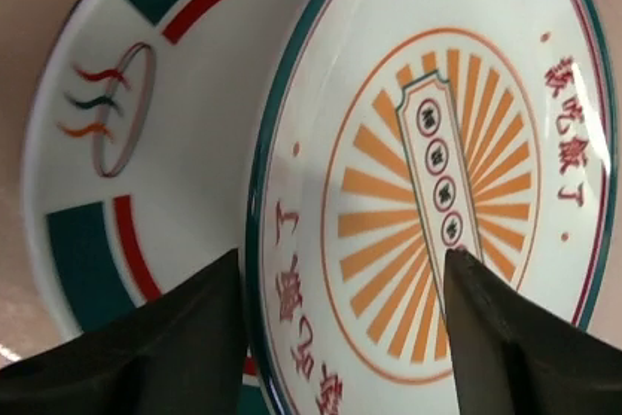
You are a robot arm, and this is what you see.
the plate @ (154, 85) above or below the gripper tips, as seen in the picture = above
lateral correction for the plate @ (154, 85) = left
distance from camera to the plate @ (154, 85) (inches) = 7
